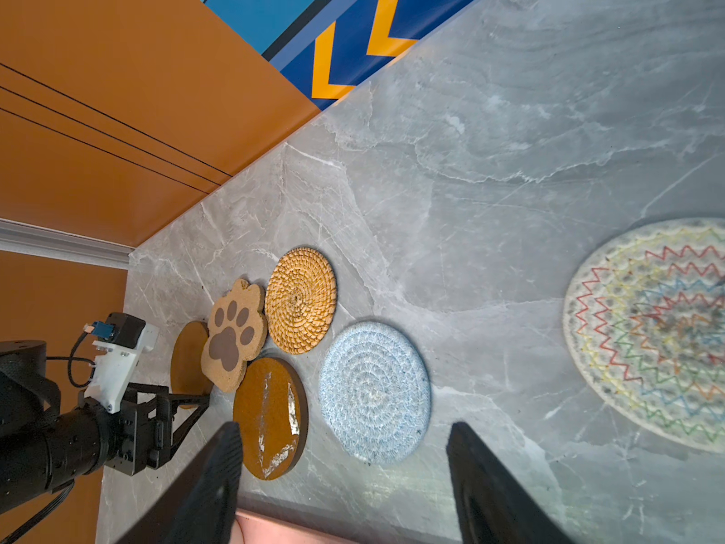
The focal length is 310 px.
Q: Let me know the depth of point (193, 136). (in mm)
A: 410 mm
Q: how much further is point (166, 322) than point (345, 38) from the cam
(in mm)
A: 191 mm
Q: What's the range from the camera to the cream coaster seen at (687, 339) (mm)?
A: 162 mm
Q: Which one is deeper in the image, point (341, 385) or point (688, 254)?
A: point (341, 385)
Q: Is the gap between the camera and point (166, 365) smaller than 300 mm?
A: no
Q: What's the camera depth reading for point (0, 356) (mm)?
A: 227 mm
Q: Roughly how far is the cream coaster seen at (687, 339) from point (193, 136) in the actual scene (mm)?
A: 514 mm
